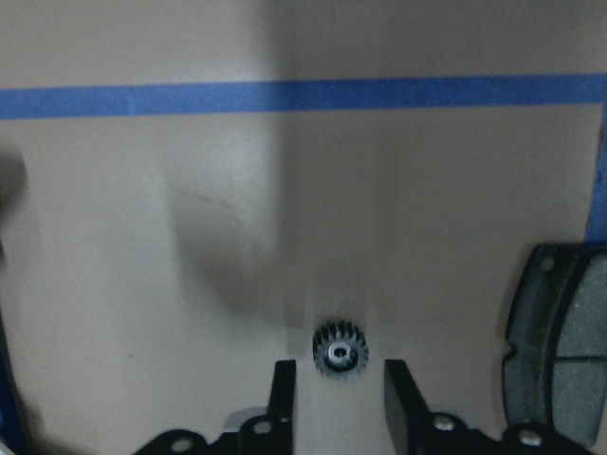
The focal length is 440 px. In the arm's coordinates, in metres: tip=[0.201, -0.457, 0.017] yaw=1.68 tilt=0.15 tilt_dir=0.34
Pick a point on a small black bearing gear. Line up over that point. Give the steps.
Small black bearing gear: at (340, 350)
Where the gripper would land: (334, 354)
Gap right in the image ≈ 0.002 m
Gap up in the image ≈ 0.001 m
Image right, in the arm's axes = (cos(yaw), sin(yaw)) = (cos(1.68), sin(1.68)) = (-0.109, 0.994)
Image up, in the arm's axes = (-sin(yaw), cos(yaw)) = (-0.994, -0.109)
Move = gap right × image right + gap up × image up = 0.002 × (-0.109, 0.994) + 0.001 × (-0.994, -0.109) = (-0.001, 0.002) m
Target = tip + move = (0.201, -0.457) + (-0.001, 0.002) = (0.200, -0.455) m
Distance to move = √((-0.001)² + 0.002²) = 0.002 m
Lined up before the move (within 0.02 m)? 0.002 < 0.02, so yes
